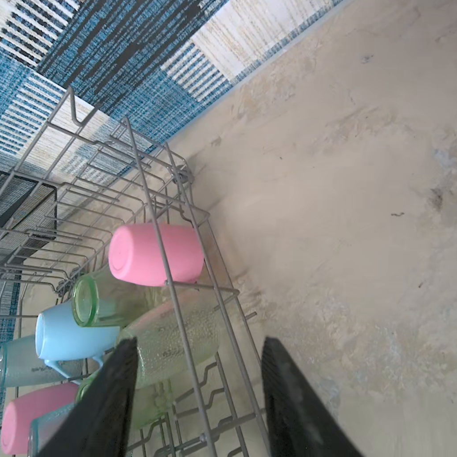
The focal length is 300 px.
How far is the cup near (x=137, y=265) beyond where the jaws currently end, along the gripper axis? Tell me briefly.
The cup near (x=137, y=265): 205 mm.
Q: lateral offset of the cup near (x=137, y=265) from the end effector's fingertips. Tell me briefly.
Something like 67 mm left.
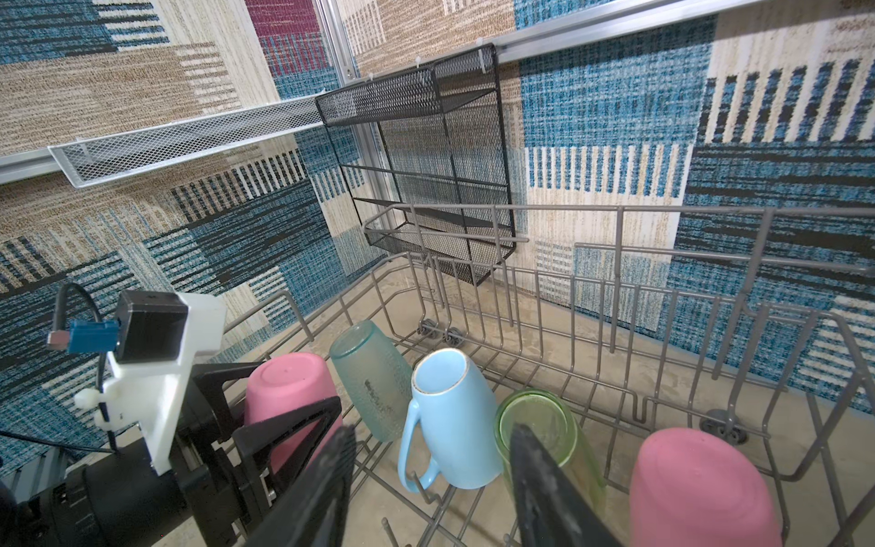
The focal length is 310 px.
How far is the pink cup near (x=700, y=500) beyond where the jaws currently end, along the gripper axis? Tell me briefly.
The pink cup near (x=700, y=500): 35 mm.
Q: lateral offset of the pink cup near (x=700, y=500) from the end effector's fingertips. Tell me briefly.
Something like 150 mm right.
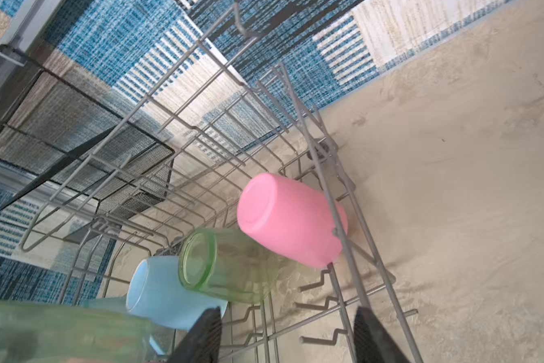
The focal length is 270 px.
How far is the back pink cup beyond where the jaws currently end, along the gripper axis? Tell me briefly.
The back pink cup: 144 mm.
